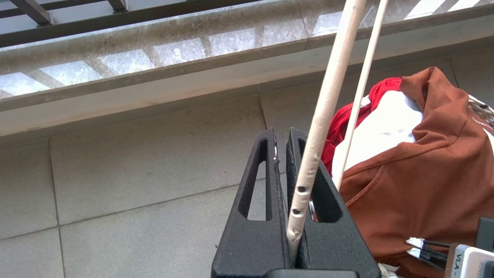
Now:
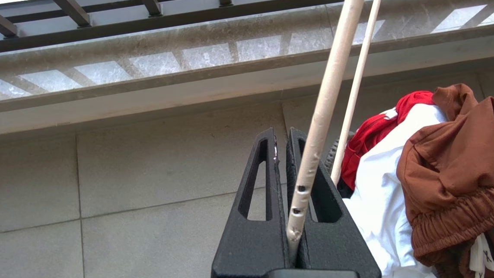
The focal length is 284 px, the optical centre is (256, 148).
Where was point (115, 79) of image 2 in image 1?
[83, 80]
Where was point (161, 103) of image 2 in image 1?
[136, 103]
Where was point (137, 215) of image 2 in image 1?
[118, 218]
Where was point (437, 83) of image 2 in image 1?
[411, 70]
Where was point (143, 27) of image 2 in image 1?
[108, 24]
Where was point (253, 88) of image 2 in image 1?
[229, 83]
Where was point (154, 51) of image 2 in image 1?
[122, 49]
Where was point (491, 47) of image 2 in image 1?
[460, 32]
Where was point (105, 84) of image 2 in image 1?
[72, 84]
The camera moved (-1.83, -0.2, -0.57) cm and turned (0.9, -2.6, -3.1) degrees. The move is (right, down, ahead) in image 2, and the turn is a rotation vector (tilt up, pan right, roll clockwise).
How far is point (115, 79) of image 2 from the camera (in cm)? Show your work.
Match in image 1: (83, 80)
Lens distortion: small
Without the rotation = (83, 80) rotated by (-0.9, 2.6, 3.1) degrees = (104, 78)
Disparity in x = 104 − 115 = -11 px
Pixels from centre = 104 − 256 = -152 px
Depth = (focal length × move right − pixels from centre × move ahead) ÷ disparity = (284 × (-1.83) − (-152) × (-0.57)) ÷ (-11) = (-519.72 − 86.64) ÷ (-11) = -606.36 ÷ (-11) = 55.1 cm
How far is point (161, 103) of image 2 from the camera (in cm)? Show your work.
Match in image 1: (136, 103)
Lens distortion: small
Without the rotation = (136, 103) rotated by (-0.9, 2.6, 3.1) degrees = (154, 102)
Disparity in x = 154 − 161 = -7 px, too small to triangulate
Depth by eye ≈ 71.9 cm
